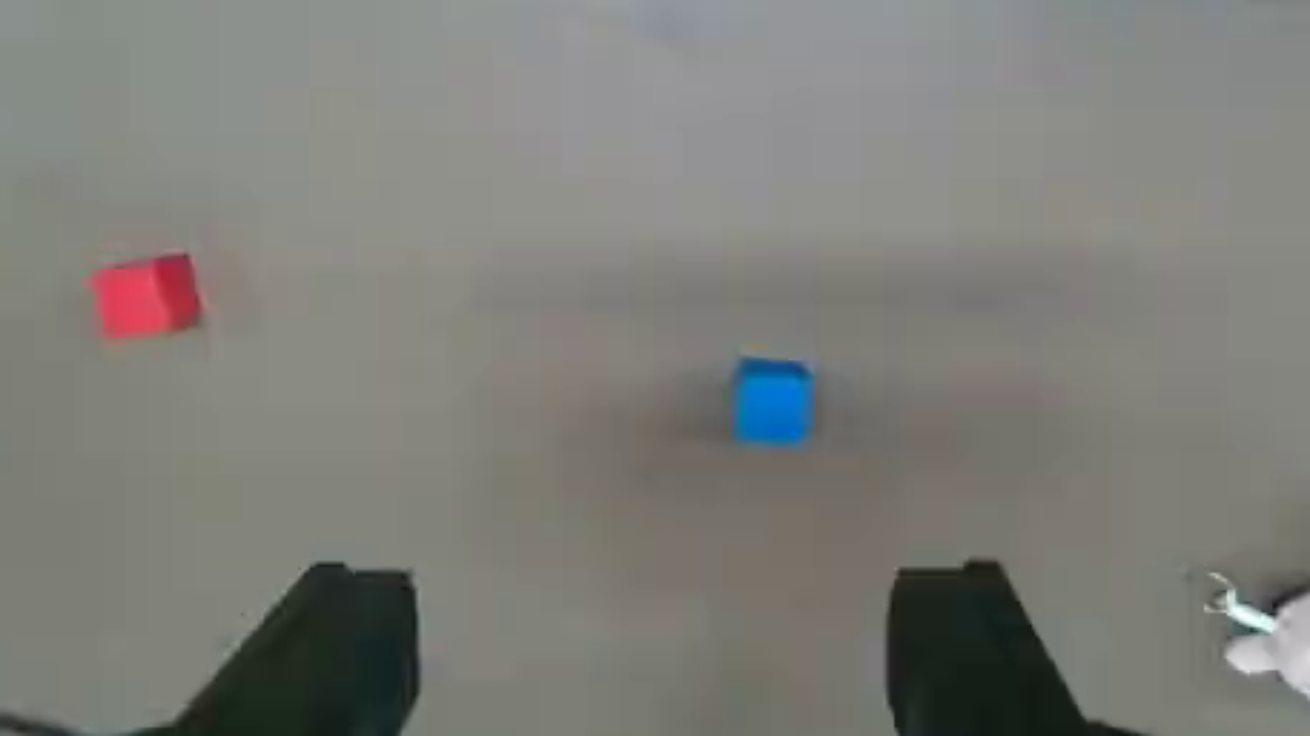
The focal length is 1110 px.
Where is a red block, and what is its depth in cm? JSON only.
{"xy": [144, 293], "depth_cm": 56.0}
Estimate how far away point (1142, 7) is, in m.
0.562
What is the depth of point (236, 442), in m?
0.608
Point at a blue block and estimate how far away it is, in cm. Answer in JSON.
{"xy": [772, 405], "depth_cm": 56.3}
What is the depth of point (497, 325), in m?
0.594
